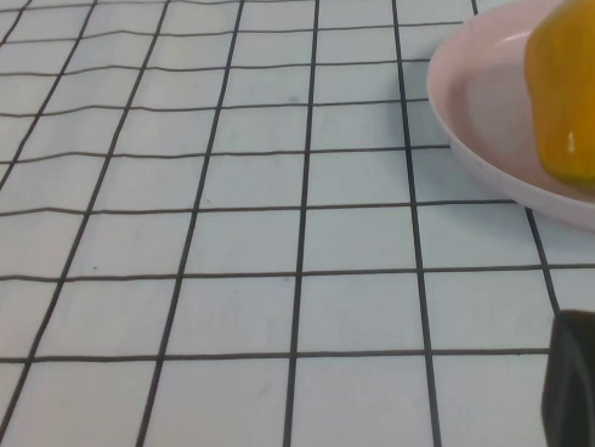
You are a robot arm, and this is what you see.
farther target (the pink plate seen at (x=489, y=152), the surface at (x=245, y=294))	the pink plate seen at (x=489, y=152)
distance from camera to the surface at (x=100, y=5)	497 mm
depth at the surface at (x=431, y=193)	328 mm
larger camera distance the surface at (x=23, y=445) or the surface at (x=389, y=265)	the surface at (x=389, y=265)
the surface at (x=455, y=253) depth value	299 mm
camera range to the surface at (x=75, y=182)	357 mm
